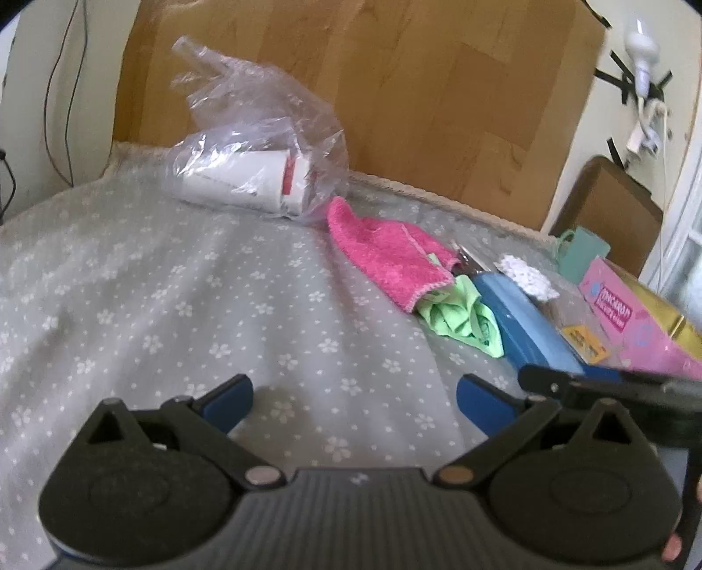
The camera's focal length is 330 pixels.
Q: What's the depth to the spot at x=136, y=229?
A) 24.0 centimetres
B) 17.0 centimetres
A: A
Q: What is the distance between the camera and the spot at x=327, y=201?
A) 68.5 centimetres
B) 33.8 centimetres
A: B
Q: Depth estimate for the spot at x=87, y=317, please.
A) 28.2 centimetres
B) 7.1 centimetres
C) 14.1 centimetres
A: C
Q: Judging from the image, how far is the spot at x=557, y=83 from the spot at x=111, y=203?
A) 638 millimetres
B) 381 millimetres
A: A
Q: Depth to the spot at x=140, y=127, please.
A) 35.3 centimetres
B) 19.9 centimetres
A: A
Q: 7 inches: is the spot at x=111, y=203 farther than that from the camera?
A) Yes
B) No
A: A
